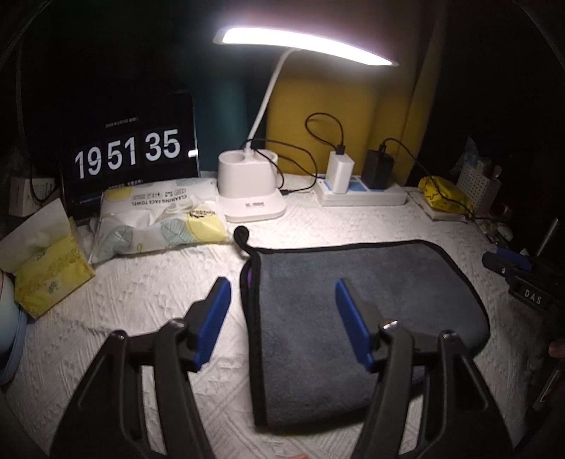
* **distance from camera to the point at x=180, y=55:** 24 centimeters.
* **distance from camera to the point at x=240, y=327:** 19 centimeters.
* **distance from camera to the point at x=356, y=49:** 12 centimeters.
* **distance from camera to the point at x=406, y=64:** 25 centimeters.
